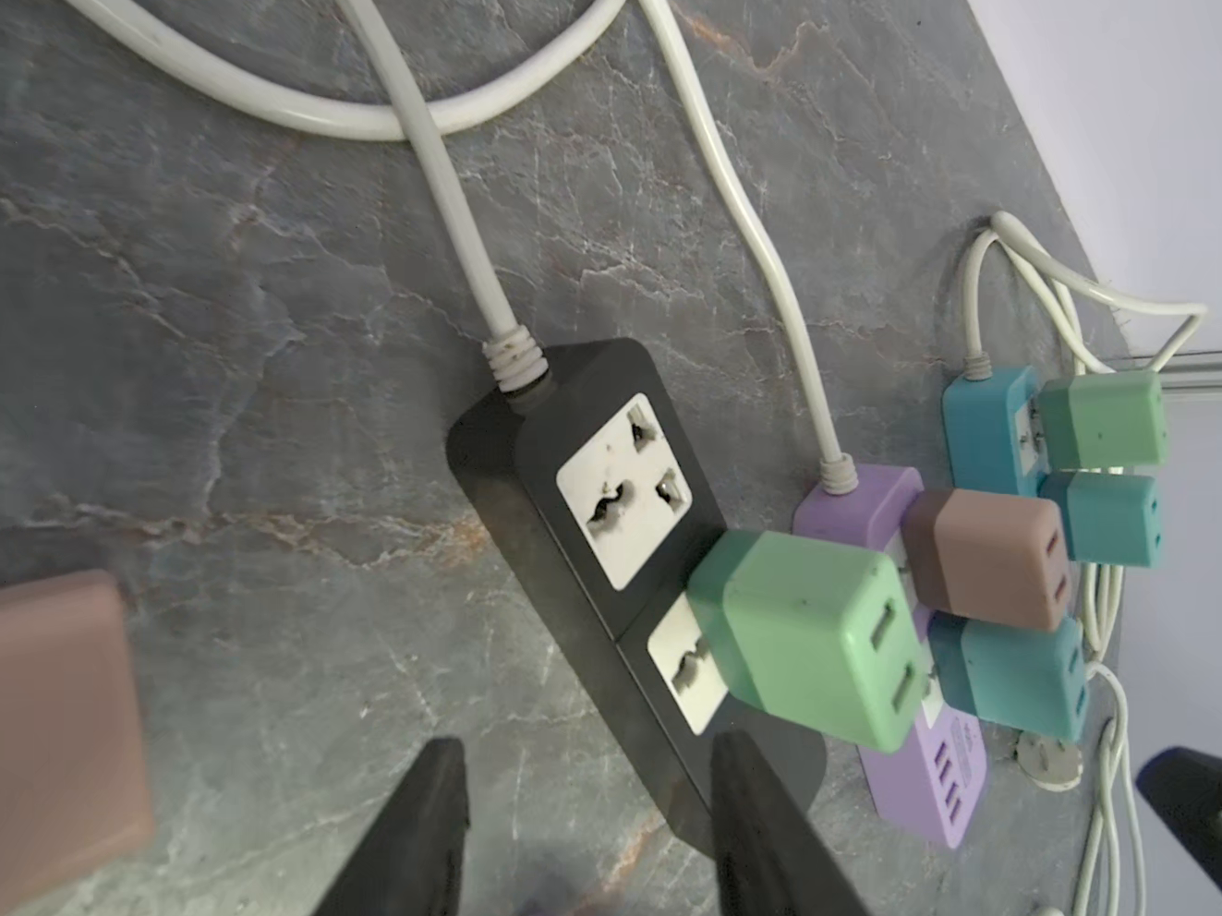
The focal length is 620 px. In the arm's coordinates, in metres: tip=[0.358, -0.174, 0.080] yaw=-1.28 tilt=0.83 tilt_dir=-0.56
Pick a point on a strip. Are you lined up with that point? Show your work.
Strip: pixel (490, 439)
Spot straight below the gripper: (386, 658)
Offset right in the picture ≈ 0.016 m
Offset up in the picture ≈ 0.049 m
Picture right, in the arm's axes = (cos(yaw), sin(yaw)) = (cos(-1.28), sin(-1.28)) = (0.287, -0.958)
Picture up, in the arm's axes = (-sin(yaw), cos(yaw)) = (0.958, 0.287)
Move = offset right * picture right + offset up * picture up = 0.016 * (0.287, -0.958) + 0.049 * (0.958, 0.287) = (0.052, -0.001) m
New position = tip + move = (0.358, -0.174) + (0.052, -0.001) = (0.410, -0.175) m
Distance to move = sqrt(0.052^2 + (-0.001)^2) = 0.052 m
Lined up (within 0.02 m)? 0.052 >= 0.02, so no
